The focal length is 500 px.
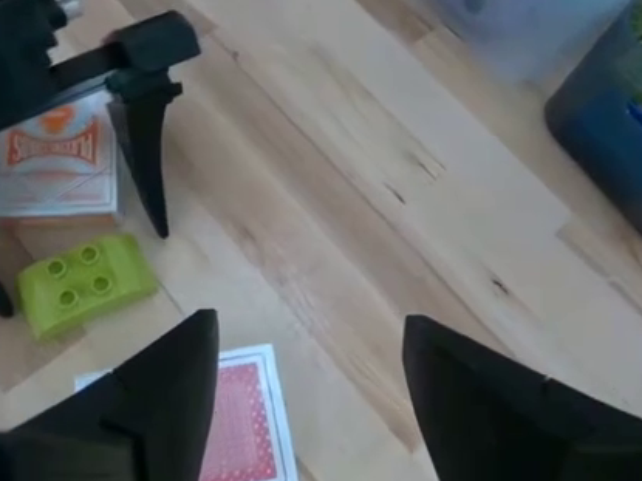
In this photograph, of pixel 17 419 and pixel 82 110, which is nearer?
pixel 17 419

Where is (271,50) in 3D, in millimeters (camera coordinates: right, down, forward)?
(-32, -121, 319)

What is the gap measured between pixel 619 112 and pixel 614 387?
149 millimetres

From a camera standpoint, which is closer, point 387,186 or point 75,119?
point 75,119

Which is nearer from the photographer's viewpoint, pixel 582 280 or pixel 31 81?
pixel 31 81

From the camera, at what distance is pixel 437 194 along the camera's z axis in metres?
0.307

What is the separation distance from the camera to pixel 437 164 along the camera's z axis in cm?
31.4

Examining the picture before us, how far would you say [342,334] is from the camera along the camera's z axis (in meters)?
0.265

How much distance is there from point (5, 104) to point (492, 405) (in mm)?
162

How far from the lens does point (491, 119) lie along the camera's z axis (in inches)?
13.17

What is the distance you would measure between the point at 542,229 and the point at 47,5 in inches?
11.01

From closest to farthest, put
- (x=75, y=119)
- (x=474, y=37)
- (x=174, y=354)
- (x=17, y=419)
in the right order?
(x=174, y=354) → (x=17, y=419) → (x=75, y=119) → (x=474, y=37)

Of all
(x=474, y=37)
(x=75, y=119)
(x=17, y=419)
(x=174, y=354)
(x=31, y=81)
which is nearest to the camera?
(x=174, y=354)

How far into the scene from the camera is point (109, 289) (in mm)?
226

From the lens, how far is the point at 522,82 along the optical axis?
0.350m

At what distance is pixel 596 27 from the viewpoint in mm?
292

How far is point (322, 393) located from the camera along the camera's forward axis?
25.2cm

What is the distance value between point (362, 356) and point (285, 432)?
0.197 ft

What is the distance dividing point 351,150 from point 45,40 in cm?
18.8

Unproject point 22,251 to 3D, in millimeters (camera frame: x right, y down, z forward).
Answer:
(-154, 6, 243)

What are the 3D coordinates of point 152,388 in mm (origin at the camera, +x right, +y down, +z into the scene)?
(-23, 21, 67)

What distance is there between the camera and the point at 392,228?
293 millimetres
